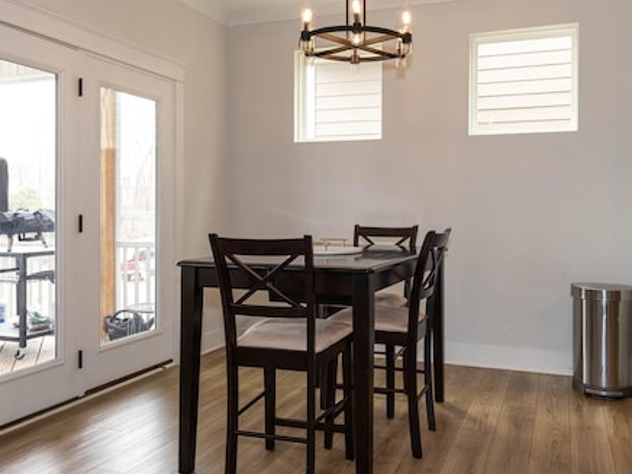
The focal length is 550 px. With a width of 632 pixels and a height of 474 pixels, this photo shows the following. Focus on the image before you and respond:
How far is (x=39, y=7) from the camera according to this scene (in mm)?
3059

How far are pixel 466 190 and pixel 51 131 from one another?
270cm

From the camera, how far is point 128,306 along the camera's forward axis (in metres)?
3.83

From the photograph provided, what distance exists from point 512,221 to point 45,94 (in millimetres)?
3056

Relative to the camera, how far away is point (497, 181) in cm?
385

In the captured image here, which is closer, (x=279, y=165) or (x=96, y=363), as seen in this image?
(x=96, y=363)

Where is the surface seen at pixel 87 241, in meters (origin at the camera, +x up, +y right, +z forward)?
(-0.02, -1.37, 3.46)

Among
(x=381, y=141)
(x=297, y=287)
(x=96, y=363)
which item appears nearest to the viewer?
(x=297, y=287)

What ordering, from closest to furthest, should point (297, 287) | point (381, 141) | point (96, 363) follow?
point (297, 287) < point (96, 363) < point (381, 141)

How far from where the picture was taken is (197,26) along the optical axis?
436 cm

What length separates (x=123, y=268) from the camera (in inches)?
149

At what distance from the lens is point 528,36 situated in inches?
149

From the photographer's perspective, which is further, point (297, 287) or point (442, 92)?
point (442, 92)

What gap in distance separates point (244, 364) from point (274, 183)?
2.55 m

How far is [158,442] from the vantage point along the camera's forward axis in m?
2.76

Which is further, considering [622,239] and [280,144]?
[280,144]

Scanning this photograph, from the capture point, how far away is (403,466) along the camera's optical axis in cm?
241

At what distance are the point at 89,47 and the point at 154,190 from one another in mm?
1050

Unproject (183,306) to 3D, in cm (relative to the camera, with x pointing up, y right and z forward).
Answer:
(-30, -56, 241)

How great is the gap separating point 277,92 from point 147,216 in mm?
1491

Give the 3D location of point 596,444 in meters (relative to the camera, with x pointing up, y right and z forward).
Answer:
(-1.00, 1.35, 2.55)

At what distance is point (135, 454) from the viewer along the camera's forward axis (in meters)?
2.64

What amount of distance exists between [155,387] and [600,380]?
2.79 meters
